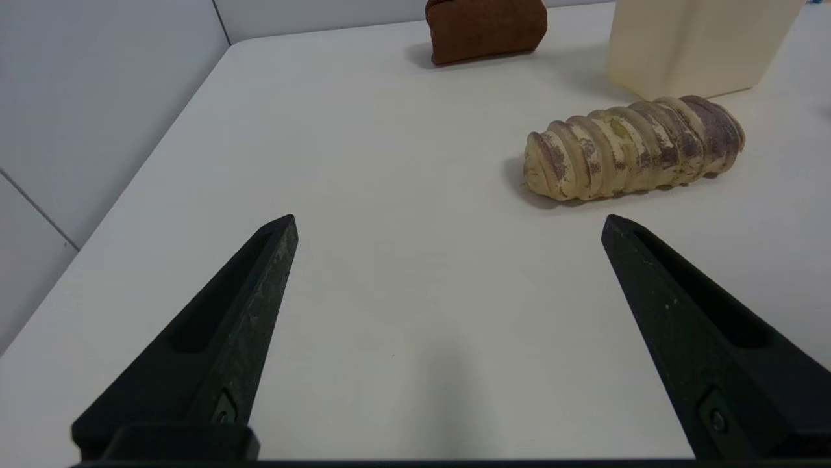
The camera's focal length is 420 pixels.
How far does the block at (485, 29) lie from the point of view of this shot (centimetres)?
44.2
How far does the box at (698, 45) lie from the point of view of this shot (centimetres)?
32.4
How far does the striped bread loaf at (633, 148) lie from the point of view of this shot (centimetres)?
26.9
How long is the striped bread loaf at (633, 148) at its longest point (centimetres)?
15.0
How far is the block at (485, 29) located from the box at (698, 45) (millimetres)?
201
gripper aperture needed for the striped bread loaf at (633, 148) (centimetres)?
6.3
